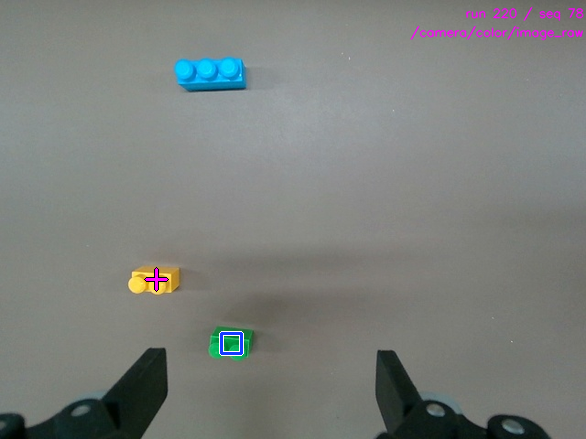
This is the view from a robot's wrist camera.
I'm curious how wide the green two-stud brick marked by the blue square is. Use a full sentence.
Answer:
Width-wise, the green two-stud brick marked by the blue square comes in at 6.5 centimeters.
